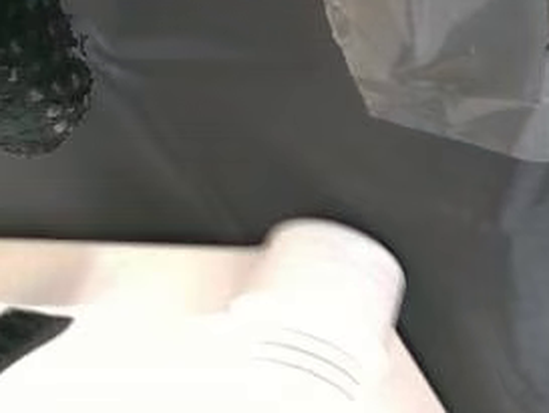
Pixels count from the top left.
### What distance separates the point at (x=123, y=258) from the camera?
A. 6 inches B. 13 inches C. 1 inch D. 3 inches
B. 13 inches

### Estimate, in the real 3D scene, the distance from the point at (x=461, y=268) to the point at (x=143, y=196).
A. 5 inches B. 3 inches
A. 5 inches

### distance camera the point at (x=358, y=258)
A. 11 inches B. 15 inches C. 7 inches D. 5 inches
A. 11 inches

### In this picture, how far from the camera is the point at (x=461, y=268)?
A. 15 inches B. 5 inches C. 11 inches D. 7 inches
C. 11 inches

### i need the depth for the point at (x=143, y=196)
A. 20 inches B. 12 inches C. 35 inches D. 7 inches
B. 12 inches

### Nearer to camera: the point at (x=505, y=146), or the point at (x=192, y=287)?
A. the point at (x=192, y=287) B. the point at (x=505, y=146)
B. the point at (x=505, y=146)

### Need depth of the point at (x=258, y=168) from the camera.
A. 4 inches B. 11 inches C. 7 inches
B. 11 inches

